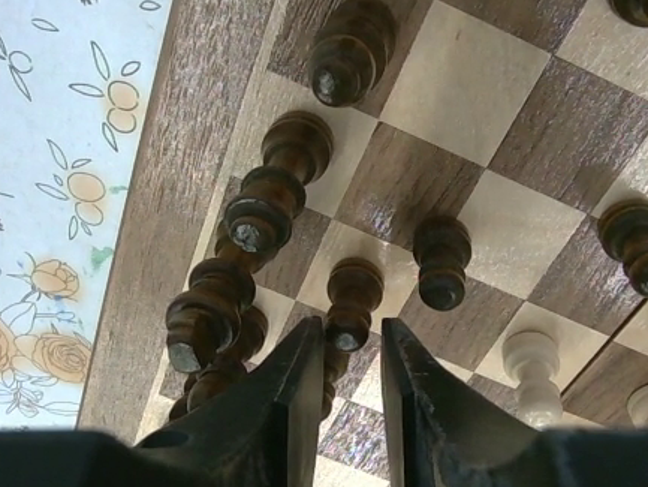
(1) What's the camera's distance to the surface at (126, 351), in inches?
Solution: roughly 7.8 in
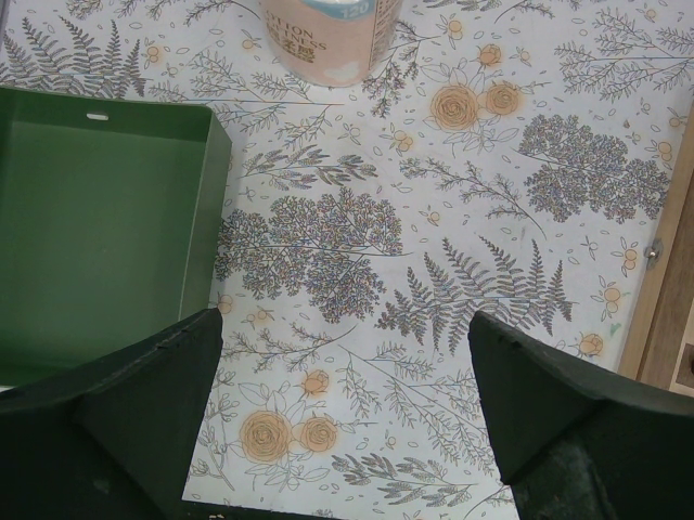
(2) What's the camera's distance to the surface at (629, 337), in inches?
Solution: roughly 13.0 in
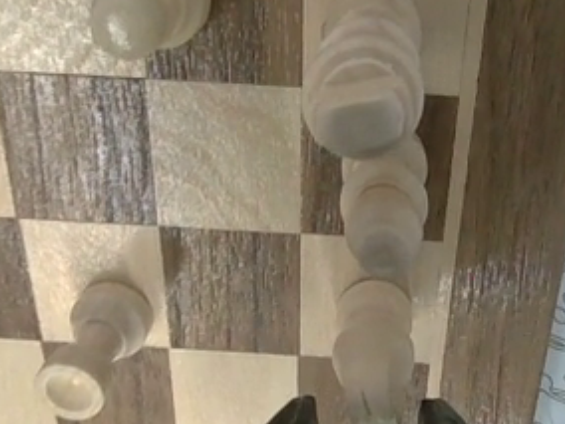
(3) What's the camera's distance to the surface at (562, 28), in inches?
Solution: roughly 5.6 in
